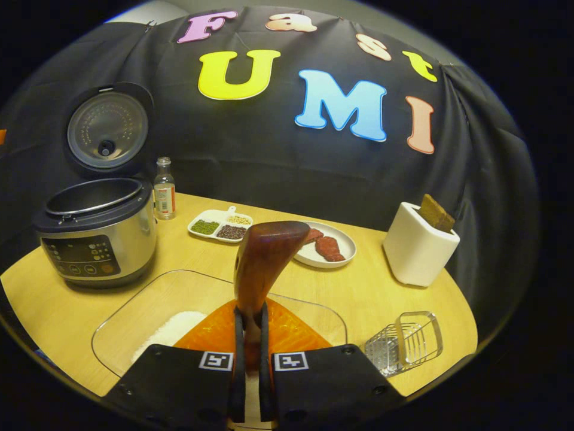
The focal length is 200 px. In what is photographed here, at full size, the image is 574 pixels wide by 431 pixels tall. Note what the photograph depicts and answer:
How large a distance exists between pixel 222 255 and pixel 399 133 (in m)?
0.842

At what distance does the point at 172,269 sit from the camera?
0.304 meters

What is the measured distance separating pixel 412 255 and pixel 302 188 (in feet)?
1.623

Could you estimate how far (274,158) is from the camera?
0.686m

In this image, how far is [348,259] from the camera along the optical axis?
41.0cm

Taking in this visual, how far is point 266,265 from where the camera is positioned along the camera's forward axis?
0.296ft

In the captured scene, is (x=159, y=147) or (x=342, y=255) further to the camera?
(x=159, y=147)

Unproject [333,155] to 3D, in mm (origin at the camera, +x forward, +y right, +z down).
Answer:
(687, 187, -256)

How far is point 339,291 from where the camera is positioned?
1.106 ft

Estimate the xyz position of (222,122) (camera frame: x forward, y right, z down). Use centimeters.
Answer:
(61.1, -22.5, -40.3)

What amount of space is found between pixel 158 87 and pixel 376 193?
107.8cm

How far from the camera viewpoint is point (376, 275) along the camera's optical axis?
39.7 cm

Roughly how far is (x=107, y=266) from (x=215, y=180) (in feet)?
1.944

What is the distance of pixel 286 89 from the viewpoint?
574mm

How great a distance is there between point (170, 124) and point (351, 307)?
891mm

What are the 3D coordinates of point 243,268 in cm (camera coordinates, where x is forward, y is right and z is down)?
(9.0, -2.1, 3.0)

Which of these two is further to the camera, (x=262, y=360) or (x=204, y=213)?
(x=204, y=213)

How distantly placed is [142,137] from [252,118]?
17.55 inches

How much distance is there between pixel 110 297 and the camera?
181mm

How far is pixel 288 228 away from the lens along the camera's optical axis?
9.5 centimetres

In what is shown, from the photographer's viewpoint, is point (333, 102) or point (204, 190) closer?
point (333, 102)

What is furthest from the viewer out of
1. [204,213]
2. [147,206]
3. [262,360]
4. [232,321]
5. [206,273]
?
[204,213]

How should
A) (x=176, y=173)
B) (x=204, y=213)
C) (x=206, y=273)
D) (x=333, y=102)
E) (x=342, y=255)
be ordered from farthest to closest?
(x=176, y=173) > (x=333, y=102) > (x=204, y=213) > (x=342, y=255) > (x=206, y=273)
